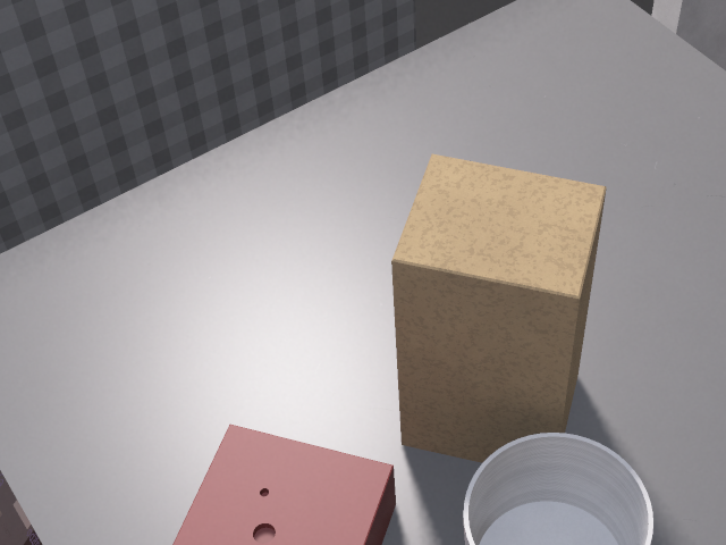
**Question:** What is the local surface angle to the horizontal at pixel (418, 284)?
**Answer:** Approx. 90°

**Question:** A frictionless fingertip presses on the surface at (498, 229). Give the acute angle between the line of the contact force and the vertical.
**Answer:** Approx. 0°

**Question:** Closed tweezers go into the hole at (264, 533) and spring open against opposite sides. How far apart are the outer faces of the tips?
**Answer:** Approx. 1 centimetre

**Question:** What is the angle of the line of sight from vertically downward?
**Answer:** Approx. 39°

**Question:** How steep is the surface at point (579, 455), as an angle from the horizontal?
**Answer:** Approx. 87°

